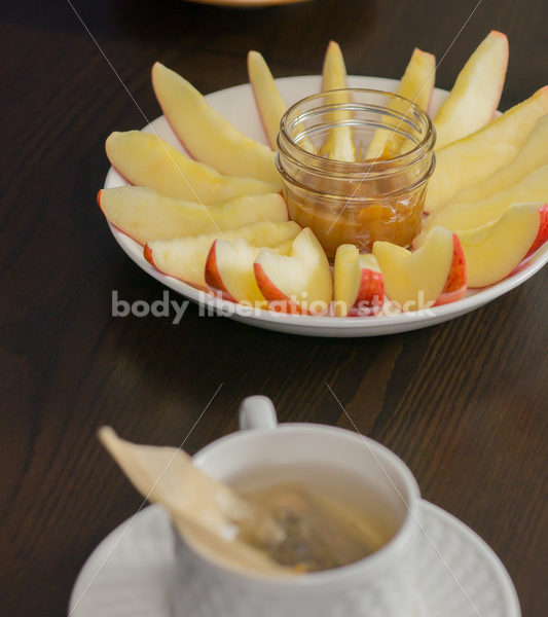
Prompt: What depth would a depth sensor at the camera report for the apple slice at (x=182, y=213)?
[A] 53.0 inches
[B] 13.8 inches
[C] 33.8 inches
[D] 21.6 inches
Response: [D] 21.6 inches

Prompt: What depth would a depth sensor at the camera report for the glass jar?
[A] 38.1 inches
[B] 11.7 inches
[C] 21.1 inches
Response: [C] 21.1 inches

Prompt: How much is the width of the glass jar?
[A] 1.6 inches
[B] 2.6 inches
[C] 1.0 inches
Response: [B] 2.6 inches

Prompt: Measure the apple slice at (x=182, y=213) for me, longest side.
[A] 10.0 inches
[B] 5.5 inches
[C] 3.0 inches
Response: [C] 3.0 inches

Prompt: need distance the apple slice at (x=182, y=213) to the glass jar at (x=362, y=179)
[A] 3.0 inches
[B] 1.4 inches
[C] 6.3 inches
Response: [A] 3.0 inches

